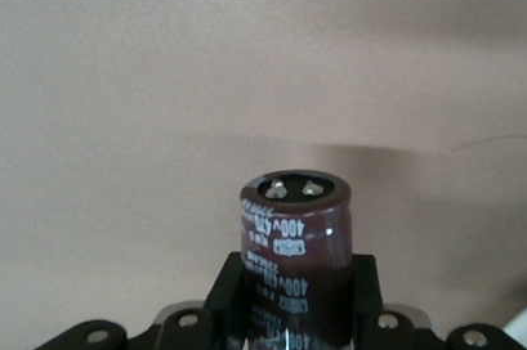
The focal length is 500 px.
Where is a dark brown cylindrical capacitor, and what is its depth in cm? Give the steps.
Pixel: (297, 239)
Edge pixels: (250, 290), (349, 290)
Size in pixels = 349 − 250 = 99 px
Actual size ≈ 2.7 cm
Distance = focal length × actual size ÷ size in pixels = 500 × 2.7 ÷ 99 = 13.6 cm
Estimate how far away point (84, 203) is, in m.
0.204
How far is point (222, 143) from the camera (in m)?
0.185
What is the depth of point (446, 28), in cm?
15.9
